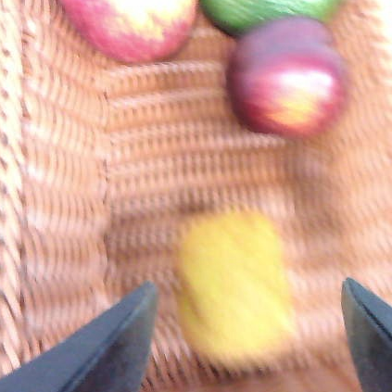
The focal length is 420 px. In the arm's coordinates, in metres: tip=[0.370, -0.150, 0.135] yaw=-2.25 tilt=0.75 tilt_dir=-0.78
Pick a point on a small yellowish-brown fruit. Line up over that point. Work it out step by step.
Small yellowish-brown fruit: pixel (233, 288)
Going straight down, the gripper lands at: (240, 314)
Gap right in the image ≈ -0.003 m
Gap up in the image ≈ 0.010 m
Image right, in the arm's axes = (cos(yaw), sin(yaw)) = (cos(-2.25), sin(-2.25)) = (-0.628, -0.778)
Image up, in the arm's axes = (-sin(yaw), cos(yaw)) = (0.778, -0.628)
Move = gap right * image right + gap up * image up = -0.003 * (-0.628, -0.778) + 0.010 * (0.778, -0.628) = (0.010, -0.004) m
Goal = tip + move = (0.370, -0.150) + (0.010, -0.004) = (0.380, -0.154) m
Length of the move = sqrt(0.010^2 + (-0.004)^2) = 0.011 m
Already lined up (within 0.02 m)? 0.011 < 0.02, so yes
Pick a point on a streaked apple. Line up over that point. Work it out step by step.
Streaked apple: pixel (128, 10)
Going straight down, the gripper lands at: (240, 314)
Gap right in the image ≈ -0.056 m
Gap up in the image ≈ 0.139 m
Image right, in the arm's axes = (cos(yaw), sin(yaw)) = (cos(-2.25), sin(-2.25)) = (-0.628, -0.778)
Image up, in the arm's axes = (-sin(yaw), cos(yaw)) = (0.778, -0.628)
Move = gap right * image right + gap up * image up = -0.056 * (-0.628, -0.778) + 0.139 * (0.778, -0.628) = (0.143, -0.044) m
Goal = tip + move = (0.370, -0.150) + (0.143, -0.044) = (0.513, -0.194) m
Length of the move = sqrt(0.143^2 + (-0.044)^2) = 0.150 m
Already lined up (within 0.02 m)? 0.150 >= 0.02, so no
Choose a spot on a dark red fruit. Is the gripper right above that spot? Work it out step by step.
Dark red fruit: pixel (287, 76)
Going straight down, the gripper lands at: (240, 314)
Gap right in the image ≈ 0.022 m
Gap up in the image ≈ 0.109 m
Image right, in the arm's axes = (cos(yaw), sin(yaw)) = (cos(-2.25), sin(-2.25)) = (-0.628, -0.778)
Image up, in the arm's axes = (-sin(yaw), cos(yaw)) = (0.778, -0.628)
Move = gap right * image right + gap up * image up = 0.022 * (-0.628, -0.778) + 0.109 * (0.778, -0.628) = (0.071, -0.086) m
Goal = tip + move = (0.370, -0.150) + (0.071, -0.086) = (0.441, -0.236) m
Length of the move = sqrt(0.071^2 + (-0.086)^2) = 0.112 m
Lined up (within 0.02 m)? 0.112 >= 0.02, so no
